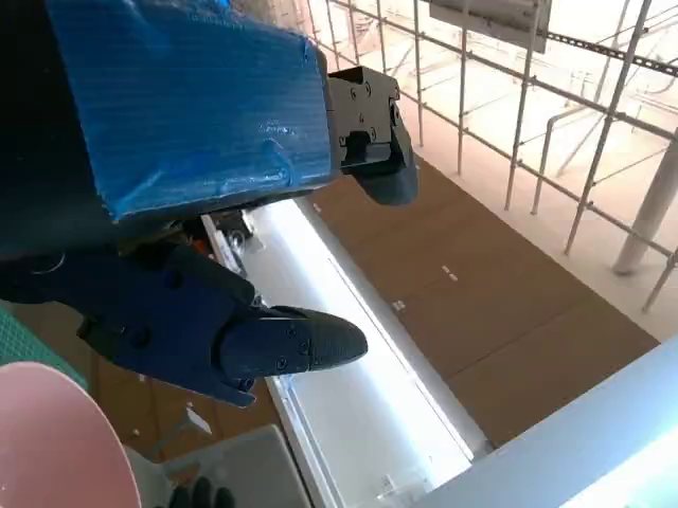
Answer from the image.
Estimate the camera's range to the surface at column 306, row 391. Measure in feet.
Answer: Approximately 7.1 feet.
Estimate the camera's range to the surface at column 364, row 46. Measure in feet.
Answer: Approximately 14.2 feet.
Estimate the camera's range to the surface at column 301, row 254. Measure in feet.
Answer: Approximately 9.7 feet.
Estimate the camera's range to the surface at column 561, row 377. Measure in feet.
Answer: Approximately 5.7 feet.
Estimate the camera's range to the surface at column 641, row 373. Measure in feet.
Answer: Approximately 3.4 feet.
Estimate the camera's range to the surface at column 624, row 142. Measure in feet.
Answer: Approximately 8.4 feet.
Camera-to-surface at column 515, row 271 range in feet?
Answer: Approximately 7.1 feet.
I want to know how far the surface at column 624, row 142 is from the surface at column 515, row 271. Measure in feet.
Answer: Approximately 4.1 feet.
